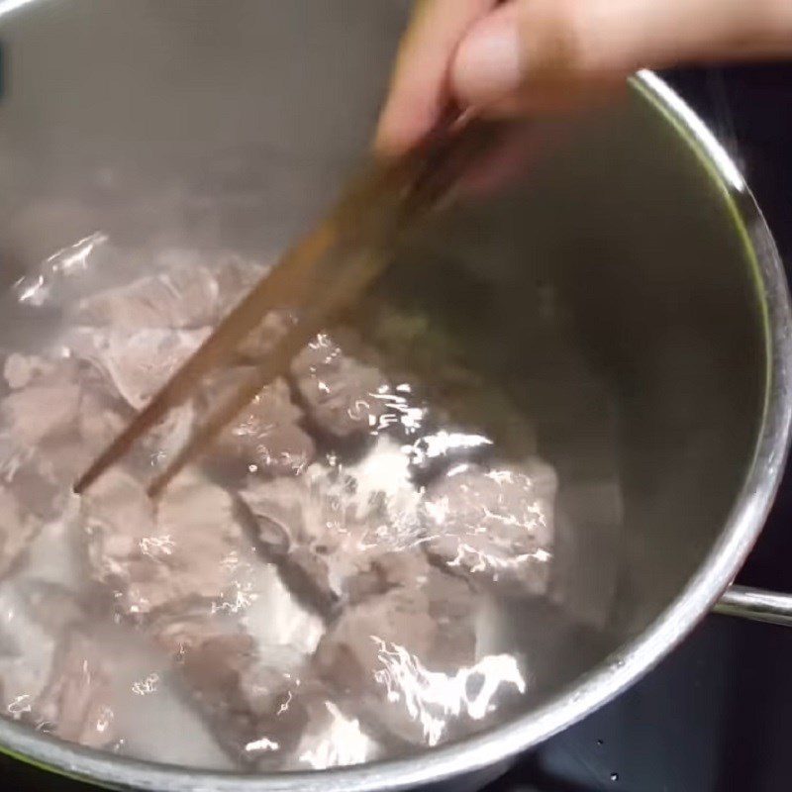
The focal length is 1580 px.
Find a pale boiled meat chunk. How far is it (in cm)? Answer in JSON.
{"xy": [417, 661], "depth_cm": 36.7}
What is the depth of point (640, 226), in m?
0.377
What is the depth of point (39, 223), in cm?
43.4
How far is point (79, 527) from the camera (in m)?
0.387
